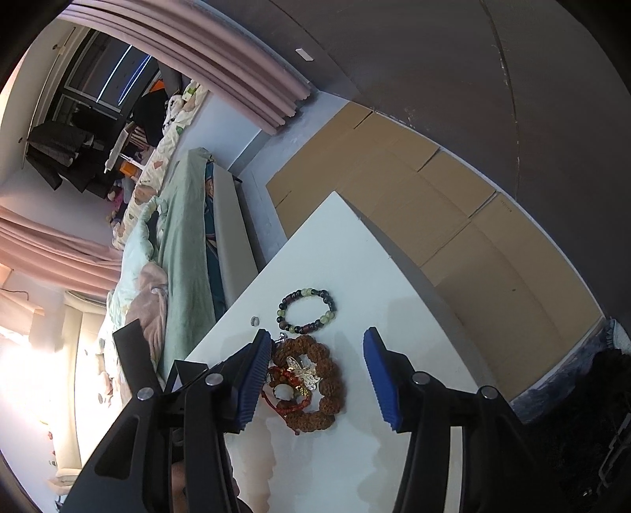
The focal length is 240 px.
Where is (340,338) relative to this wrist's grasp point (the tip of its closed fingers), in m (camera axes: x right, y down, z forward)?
(0.022, 0.026, 0.085)

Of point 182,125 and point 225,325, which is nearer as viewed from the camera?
point 225,325

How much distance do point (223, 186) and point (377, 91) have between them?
95.7cm

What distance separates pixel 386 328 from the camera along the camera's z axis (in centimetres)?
18.7

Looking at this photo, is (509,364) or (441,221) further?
(441,221)

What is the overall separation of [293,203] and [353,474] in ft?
3.514

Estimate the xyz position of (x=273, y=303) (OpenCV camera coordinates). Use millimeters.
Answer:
(-51, 40, 289)

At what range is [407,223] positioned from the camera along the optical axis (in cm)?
68.7

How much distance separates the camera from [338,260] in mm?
240

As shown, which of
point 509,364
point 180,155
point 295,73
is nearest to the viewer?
point 509,364

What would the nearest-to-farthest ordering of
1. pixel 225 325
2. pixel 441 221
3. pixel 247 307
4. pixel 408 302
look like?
pixel 408 302
pixel 247 307
pixel 225 325
pixel 441 221

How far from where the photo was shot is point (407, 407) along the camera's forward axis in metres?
0.066

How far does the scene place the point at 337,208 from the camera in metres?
0.260

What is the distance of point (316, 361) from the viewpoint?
21.1 centimetres

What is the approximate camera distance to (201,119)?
4.069 feet

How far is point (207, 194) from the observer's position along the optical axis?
106.4 cm

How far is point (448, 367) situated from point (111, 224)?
265.8cm

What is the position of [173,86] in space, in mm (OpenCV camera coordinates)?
(-1010, -1303, 1120)

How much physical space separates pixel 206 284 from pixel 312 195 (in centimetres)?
59.5

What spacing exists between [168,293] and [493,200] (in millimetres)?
969

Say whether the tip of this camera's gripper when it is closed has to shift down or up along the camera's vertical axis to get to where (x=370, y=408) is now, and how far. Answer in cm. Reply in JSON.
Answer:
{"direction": "down", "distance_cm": 7.8}

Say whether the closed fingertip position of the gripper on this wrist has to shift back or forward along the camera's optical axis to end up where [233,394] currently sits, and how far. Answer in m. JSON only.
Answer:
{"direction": "back", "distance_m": 0.057}

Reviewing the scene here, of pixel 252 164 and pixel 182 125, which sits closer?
pixel 182 125

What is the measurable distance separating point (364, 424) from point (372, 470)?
0.048 meters

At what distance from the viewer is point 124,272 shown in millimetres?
844

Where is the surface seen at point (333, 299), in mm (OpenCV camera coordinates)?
(17, 28, 231)

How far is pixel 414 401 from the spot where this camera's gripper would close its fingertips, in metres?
0.070
